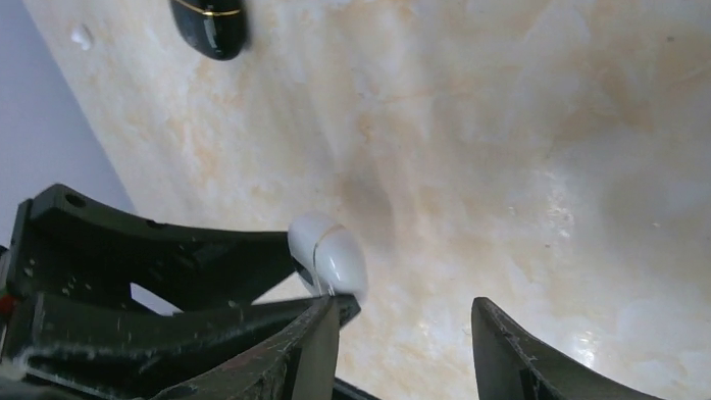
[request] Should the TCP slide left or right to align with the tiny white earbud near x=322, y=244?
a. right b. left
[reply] b.
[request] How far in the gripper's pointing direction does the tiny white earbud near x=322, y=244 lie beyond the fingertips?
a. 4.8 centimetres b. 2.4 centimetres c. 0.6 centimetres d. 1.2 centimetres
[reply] a.
